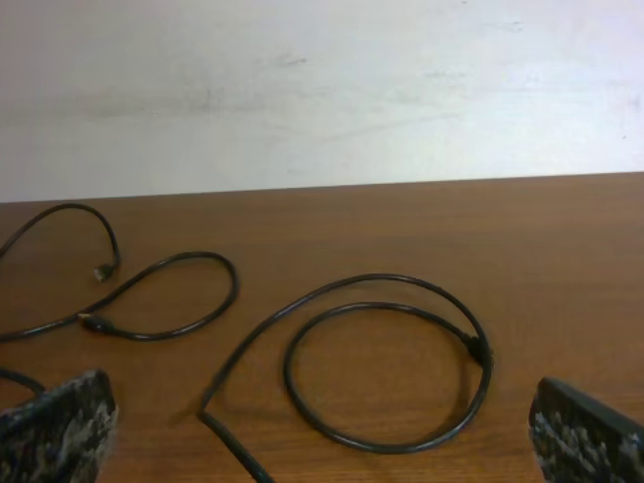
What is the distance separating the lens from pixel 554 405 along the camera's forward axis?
8.7cm

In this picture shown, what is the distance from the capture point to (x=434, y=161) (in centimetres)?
60.4

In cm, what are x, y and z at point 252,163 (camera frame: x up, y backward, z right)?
(10.9, -60.9, -9.5)

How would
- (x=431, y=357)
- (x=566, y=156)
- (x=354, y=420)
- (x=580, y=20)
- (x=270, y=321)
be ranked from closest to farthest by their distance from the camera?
(x=354, y=420) < (x=431, y=357) < (x=270, y=321) < (x=580, y=20) < (x=566, y=156)

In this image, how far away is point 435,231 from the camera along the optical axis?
0.50 meters

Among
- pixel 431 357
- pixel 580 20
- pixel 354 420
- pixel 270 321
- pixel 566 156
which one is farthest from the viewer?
pixel 566 156

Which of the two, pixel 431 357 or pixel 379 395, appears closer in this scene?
pixel 379 395

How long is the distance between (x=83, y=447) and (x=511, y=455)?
0.25 m

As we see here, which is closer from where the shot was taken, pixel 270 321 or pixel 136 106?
pixel 270 321

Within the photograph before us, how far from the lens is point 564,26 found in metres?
0.52

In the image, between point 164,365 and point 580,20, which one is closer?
point 164,365

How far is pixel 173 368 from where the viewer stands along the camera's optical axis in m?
0.34

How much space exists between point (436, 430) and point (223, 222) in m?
0.37

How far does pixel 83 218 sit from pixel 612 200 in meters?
0.68

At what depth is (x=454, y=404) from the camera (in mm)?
293

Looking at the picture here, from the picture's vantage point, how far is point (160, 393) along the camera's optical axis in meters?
0.32

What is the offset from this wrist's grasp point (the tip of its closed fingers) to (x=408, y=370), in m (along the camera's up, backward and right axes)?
(-0.062, -0.227, 0.063)

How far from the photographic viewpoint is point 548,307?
1.219ft

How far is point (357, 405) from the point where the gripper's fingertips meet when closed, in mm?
218

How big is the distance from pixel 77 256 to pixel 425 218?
40.6 cm

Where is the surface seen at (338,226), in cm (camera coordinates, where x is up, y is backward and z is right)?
(1.8, -52.2, 2.0)

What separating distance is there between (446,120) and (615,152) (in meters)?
0.25

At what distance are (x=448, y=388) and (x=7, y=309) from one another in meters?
0.41

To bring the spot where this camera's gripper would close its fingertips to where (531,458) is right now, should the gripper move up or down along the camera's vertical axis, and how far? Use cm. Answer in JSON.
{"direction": "down", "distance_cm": 9.6}

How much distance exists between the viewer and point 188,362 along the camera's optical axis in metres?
0.34

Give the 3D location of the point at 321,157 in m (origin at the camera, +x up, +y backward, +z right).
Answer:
(0.116, -0.604, 0.000)

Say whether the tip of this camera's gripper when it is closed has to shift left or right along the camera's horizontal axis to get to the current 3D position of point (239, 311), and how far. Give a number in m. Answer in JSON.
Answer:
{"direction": "left", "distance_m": 0.075}
